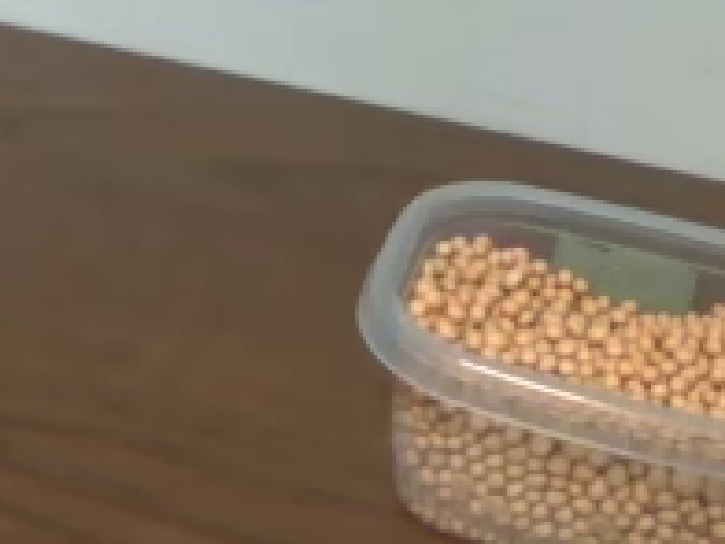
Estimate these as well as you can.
Need depth of the point at <390, 220> from the camera.
a. 526 millimetres b. 276 millimetres c. 1005 millimetres
a. 526 millimetres
what is distance of the point at <338, 405> to the camera
a. 408 millimetres b. 870 millimetres
a. 408 millimetres
How far away does the point at <98, 116> sit from the point where this was shot?
a. 1042 millimetres b. 574 millimetres c. 3439 millimetres d. 1893 millimetres
b. 574 millimetres
For this image, determine the depth of the point at <46, 294>.
a. 639 millimetres b. 445 millimetres
b. 445 millimetres
How long would a straight line from the point at <338, 405> to the point at <390, 220> be?
a. 94 millimetres b. 138 millimetres
b. 138 millimetres
Distance of the point at <46, 294> relative to the point at <194, 331>?
a. 412 millimetres b. 211 millimetres c. 108 millimetres d. 55 millimetres
d. 55 millimetres
